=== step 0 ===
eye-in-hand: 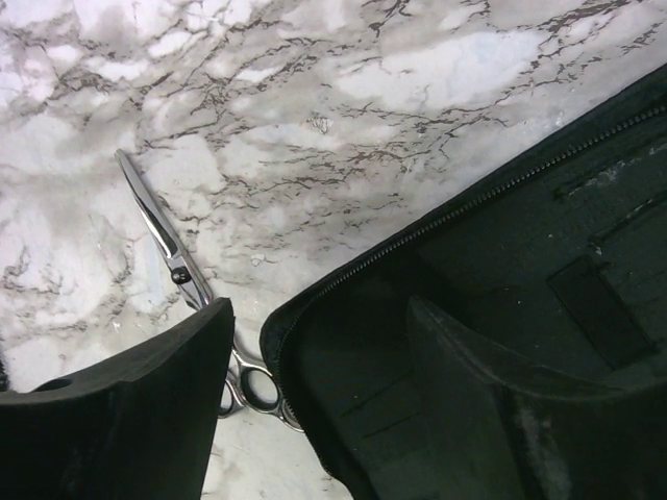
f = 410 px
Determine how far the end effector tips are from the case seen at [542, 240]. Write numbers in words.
Eight centimetres

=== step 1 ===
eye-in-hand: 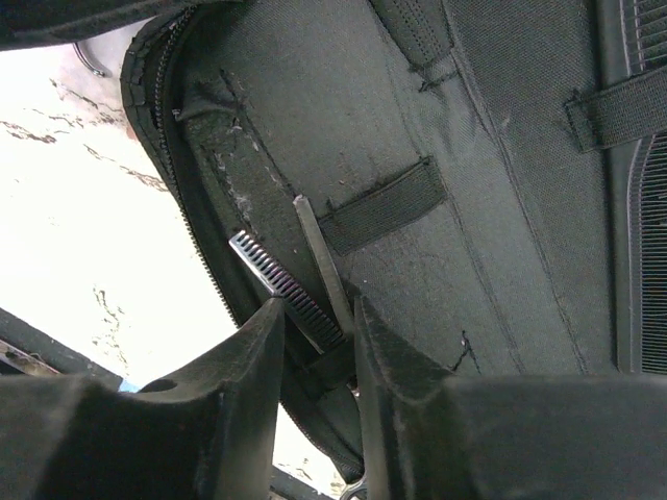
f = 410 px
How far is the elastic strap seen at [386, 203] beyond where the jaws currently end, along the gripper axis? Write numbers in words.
Two centimetres

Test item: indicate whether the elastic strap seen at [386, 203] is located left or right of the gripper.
Right

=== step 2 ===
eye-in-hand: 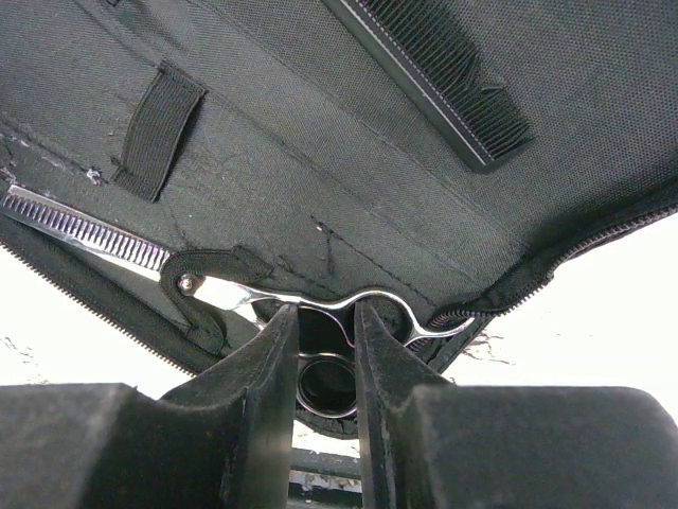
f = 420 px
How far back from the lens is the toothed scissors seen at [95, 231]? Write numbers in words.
Fifteen centimetres

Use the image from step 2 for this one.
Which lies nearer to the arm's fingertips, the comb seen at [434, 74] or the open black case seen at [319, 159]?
The open black case

